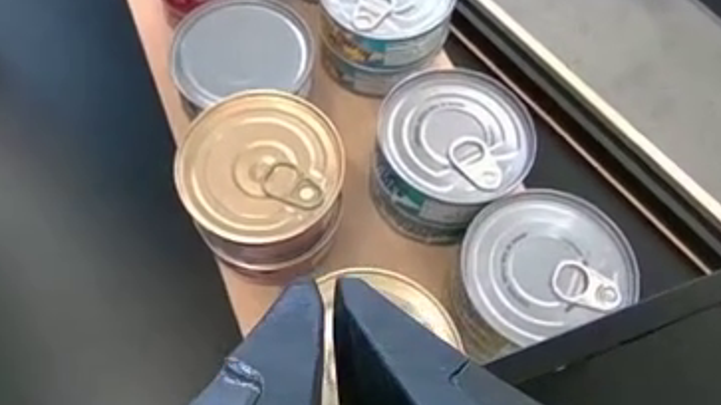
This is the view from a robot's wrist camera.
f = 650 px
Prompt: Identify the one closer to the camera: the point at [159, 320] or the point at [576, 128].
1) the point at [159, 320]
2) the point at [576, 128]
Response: 1

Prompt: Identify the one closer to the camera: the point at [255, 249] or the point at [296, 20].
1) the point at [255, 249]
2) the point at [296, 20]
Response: 1

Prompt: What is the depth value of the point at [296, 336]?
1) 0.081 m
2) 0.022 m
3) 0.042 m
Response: 1

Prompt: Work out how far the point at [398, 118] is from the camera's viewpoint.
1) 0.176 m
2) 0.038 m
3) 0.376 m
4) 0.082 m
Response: 3

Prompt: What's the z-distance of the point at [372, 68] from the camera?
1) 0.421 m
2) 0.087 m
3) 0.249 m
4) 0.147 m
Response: 1

